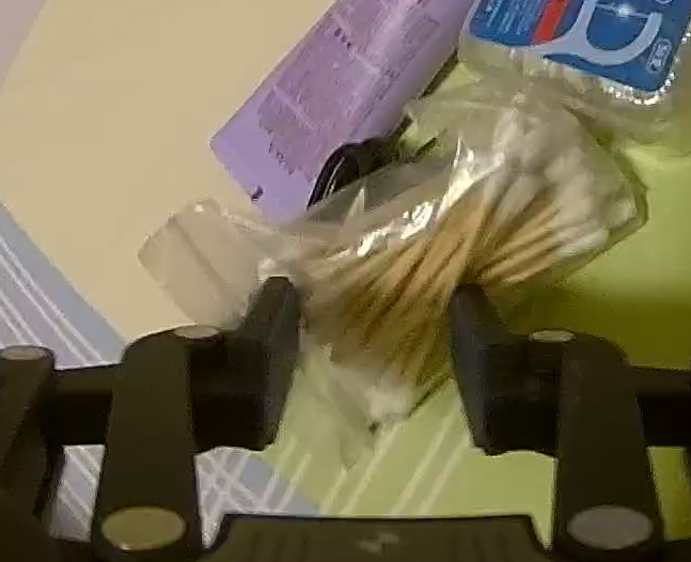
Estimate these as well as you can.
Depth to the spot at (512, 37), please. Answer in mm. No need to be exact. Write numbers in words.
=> one hundred fifty-two millimetres
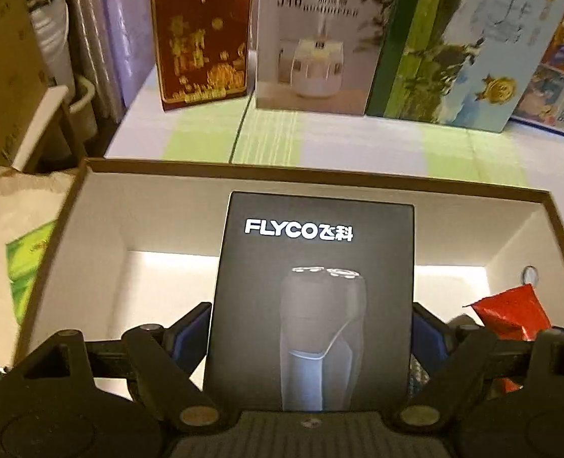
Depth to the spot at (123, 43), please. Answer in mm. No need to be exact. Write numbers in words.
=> one thousand two hundred thirty-two millimetres
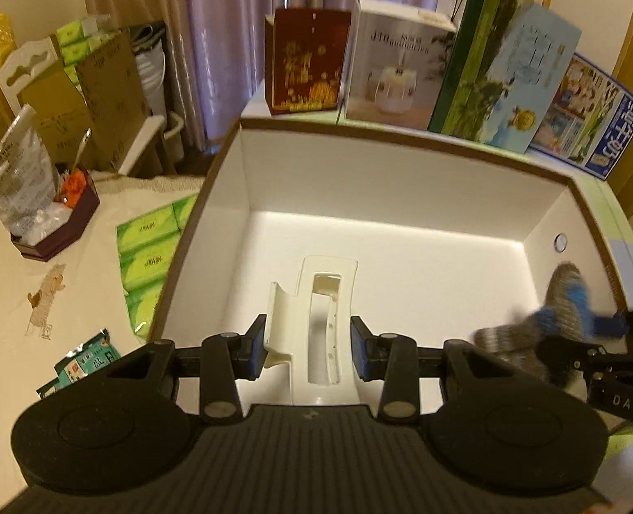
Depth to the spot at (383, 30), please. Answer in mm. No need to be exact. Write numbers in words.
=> three hundred four millimetres
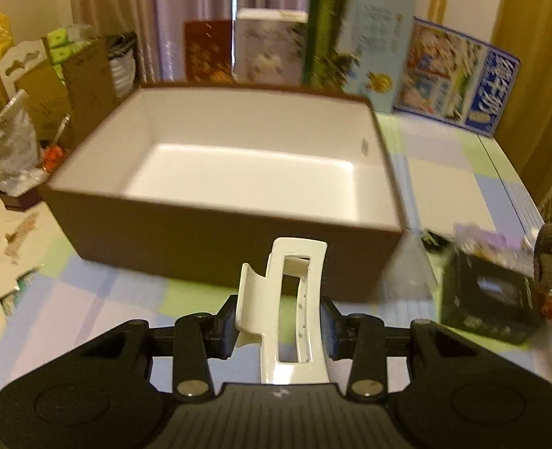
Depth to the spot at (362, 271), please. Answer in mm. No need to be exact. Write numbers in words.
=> two hundred forty-six millimetres
